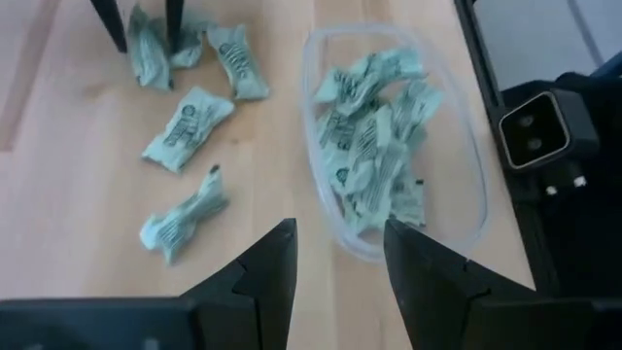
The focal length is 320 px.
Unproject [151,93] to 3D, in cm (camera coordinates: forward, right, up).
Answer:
(20.0, -10.4, 5.4)

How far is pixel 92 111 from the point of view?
18.8cm

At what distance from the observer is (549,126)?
7.94 inches

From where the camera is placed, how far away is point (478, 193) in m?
0.23

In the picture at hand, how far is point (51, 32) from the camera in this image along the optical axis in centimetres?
20.1

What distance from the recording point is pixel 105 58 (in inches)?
7.95

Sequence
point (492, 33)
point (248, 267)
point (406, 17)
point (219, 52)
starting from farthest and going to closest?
point (492, 33), point (406, 17), point (219, 52), point (248, 267)

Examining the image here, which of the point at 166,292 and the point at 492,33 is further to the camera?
the point at 492,33

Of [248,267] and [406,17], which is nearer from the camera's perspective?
[248,267]

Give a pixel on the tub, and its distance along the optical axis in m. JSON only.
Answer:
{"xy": [466, 165], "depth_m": 0.233}

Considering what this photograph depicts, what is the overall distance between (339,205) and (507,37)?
189.8cm

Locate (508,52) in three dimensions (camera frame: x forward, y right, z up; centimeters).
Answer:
(158.5, 99.3, 63.6)

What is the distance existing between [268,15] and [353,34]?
2.72 inches

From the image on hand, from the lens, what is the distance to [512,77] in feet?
5.00

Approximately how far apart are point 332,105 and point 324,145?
0.116 ft

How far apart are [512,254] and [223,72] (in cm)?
23.6

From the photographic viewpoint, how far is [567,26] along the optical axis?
178.1cm

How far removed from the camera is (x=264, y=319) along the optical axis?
6.3 cm
